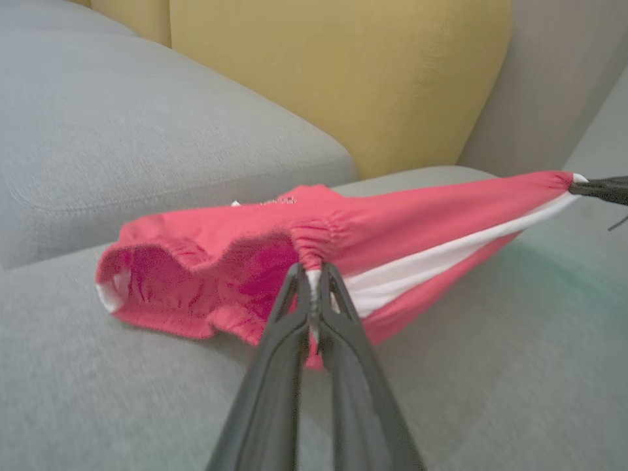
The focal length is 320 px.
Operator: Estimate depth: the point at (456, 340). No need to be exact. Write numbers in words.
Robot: twenty-two centimetres
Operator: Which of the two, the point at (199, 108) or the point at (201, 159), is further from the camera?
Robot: the point at (199, 108)
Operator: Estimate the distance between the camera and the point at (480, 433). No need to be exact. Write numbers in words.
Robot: seventeen centimetres
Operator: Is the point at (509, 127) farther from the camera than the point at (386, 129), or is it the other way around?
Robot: the point at (509, 127)
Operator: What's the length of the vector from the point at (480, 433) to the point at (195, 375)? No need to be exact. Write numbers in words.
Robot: sixteen centimetres
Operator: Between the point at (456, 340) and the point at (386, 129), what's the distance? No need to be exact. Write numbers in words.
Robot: fifty-one centimetres
